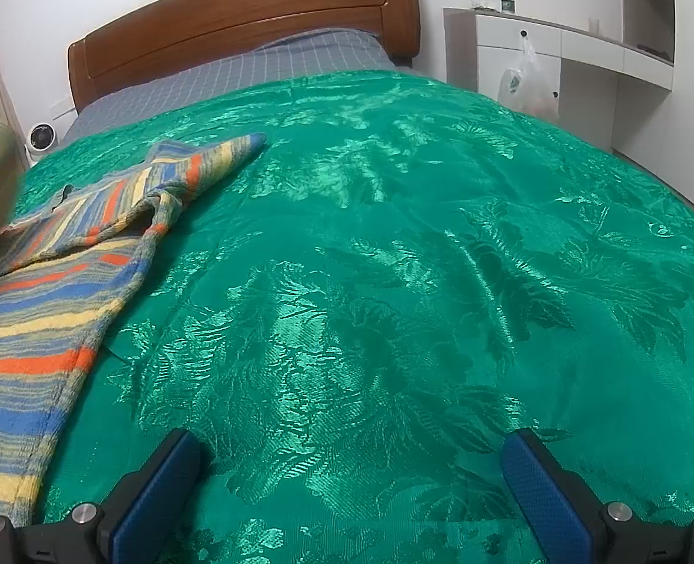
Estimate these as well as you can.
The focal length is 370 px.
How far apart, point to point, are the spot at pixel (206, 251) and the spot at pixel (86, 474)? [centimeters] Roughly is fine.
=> It's about 12 centimeters.
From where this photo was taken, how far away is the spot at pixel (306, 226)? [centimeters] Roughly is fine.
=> Around 18 centimeters.
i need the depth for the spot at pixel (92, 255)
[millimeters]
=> Its depth is about 186 millimeters.
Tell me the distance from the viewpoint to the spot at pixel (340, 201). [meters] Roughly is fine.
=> Close to 0.20 meters.
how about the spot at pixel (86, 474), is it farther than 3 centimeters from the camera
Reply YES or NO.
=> YES
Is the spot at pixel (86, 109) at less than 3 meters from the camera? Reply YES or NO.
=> YES
